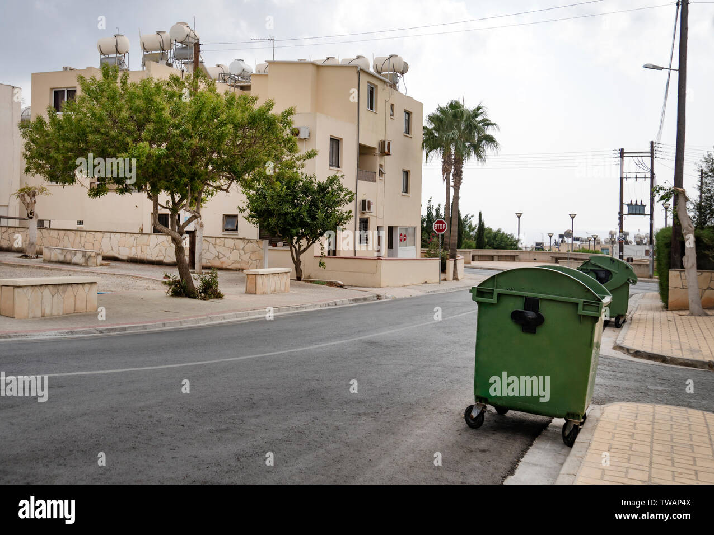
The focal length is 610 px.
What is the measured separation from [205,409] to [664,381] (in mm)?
6376

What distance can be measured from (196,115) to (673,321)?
1297 cm

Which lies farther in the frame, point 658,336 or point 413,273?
point 413,273

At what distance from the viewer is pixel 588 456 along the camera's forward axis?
17.0ft

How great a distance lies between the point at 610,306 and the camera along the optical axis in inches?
565

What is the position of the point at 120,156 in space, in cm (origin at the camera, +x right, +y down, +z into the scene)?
(-547, -257, 1409)

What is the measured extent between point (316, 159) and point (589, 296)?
23541 millimetres

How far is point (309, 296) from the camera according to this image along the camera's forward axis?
2084 centimetres

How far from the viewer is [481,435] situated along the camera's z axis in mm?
5935

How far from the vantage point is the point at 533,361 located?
5792 millimetres

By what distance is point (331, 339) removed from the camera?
1166 centimetres

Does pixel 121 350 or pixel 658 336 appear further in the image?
pixel 658 336

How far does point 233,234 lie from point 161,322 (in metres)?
17.5

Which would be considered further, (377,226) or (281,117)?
(377,226)

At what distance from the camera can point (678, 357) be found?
33.4 feet

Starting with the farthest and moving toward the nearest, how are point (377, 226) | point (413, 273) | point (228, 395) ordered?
point (377, 226) > point (413, 273) > point (228, 395)

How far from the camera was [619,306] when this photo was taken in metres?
14.7

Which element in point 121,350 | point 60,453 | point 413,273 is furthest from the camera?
point 413,273

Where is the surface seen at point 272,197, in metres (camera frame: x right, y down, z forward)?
(-3.30, -2.74, 23.75)

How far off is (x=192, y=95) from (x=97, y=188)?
154 inches

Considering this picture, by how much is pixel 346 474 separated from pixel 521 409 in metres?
2.08

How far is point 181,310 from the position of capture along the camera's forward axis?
50.6 ft

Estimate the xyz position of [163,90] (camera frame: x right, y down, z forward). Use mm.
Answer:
(-5172, -4744, 16306)
